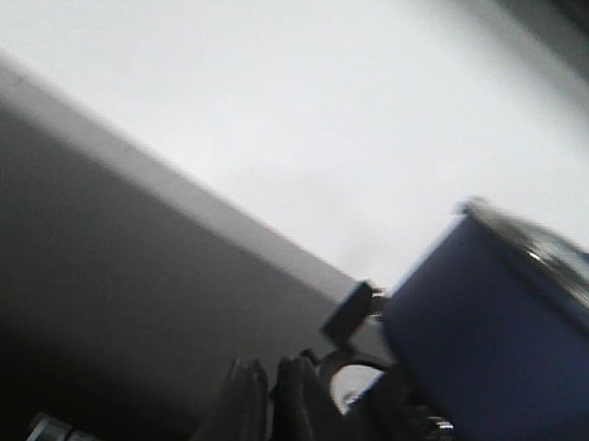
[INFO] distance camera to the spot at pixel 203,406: 32 cm.
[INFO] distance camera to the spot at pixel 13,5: 51 cm.
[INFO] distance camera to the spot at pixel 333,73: 56 cm.
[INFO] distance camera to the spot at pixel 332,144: 58 cm.
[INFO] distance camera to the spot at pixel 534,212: 64 cm.
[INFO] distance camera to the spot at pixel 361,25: 54 cm.
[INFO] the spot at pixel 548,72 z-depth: 58 cm.
